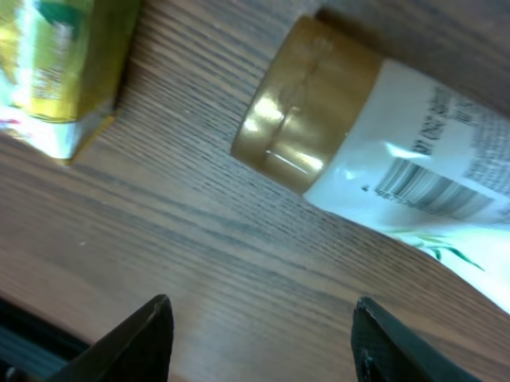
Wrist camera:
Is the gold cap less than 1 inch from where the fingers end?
no
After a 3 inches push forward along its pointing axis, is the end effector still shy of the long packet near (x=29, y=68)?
no
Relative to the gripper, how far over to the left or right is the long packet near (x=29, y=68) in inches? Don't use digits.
three inches left
